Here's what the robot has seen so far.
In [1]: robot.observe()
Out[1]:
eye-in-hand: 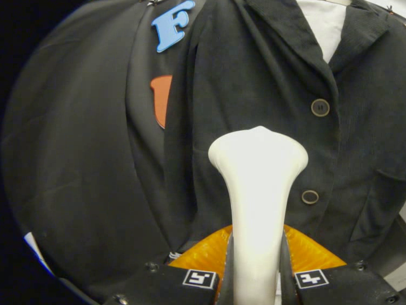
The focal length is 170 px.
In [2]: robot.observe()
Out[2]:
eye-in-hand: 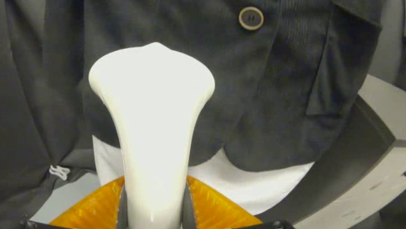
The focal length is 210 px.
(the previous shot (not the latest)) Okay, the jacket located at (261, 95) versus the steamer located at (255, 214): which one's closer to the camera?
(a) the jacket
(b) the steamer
(b)
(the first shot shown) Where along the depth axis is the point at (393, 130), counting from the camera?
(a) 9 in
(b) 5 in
(b)
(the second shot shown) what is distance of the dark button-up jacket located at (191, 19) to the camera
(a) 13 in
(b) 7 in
(b)
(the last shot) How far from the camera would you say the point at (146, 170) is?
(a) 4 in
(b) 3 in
(a)
